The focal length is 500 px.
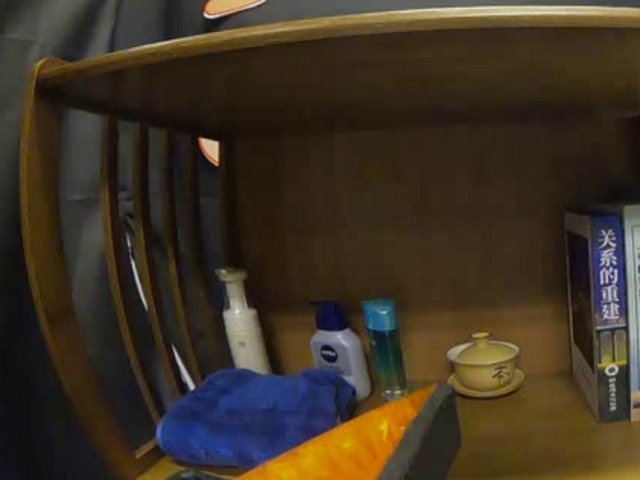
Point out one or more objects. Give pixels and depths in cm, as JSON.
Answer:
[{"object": "crumpled blue cloth", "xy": [250, 412], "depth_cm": 46.7}, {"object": "tan lidded teacup", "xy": [487, 365], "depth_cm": 51.1}, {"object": "wooden counter", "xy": [554, 470], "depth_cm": 35.9}]

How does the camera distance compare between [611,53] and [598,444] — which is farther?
[598,444]

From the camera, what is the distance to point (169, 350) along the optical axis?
501 mm

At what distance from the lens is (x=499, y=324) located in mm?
592

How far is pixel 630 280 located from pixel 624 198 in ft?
0.39

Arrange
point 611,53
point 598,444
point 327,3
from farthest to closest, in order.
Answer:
1. point 327,3
2. point 598,444
3. point 611,53

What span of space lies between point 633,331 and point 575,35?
31.2 centimetres

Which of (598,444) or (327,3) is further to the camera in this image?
(327,3)

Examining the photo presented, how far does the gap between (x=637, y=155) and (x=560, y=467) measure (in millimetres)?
437

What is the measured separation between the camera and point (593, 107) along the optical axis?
1.470 feet

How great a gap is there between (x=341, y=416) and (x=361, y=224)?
0.894 ft

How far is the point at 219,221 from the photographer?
2.123 feet

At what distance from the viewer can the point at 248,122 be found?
0.55 metres

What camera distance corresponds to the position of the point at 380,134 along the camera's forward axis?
61.0 centimetres

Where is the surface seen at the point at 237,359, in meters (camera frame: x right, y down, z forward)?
(-0.114, 0.163, 0.602)

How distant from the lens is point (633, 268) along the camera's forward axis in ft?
1.23

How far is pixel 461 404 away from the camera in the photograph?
1.756ft

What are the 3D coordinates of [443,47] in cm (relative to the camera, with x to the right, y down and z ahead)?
(6.9, -13.7, 28.3)
